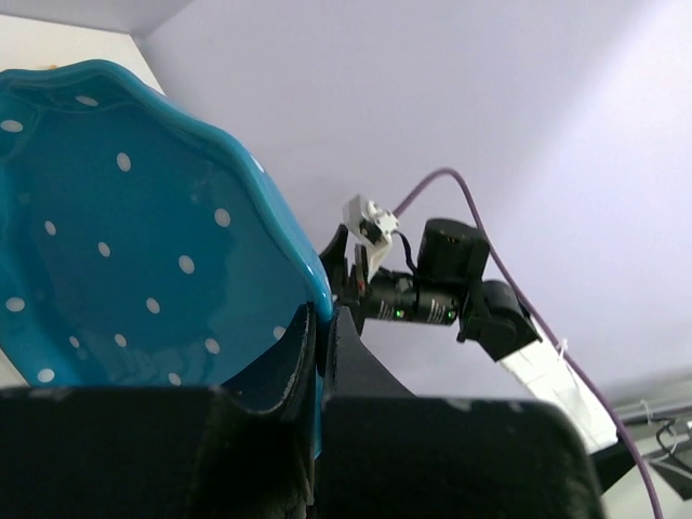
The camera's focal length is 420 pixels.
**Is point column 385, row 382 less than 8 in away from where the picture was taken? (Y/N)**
Y

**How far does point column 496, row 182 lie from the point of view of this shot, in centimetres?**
Approximately 72.6 cm.

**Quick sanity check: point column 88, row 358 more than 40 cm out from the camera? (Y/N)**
N

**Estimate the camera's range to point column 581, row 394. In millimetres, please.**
488 mm.

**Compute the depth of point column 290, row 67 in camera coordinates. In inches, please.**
About 27.6 in from the camera.

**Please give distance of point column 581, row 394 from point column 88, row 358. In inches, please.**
approx 19.7 in

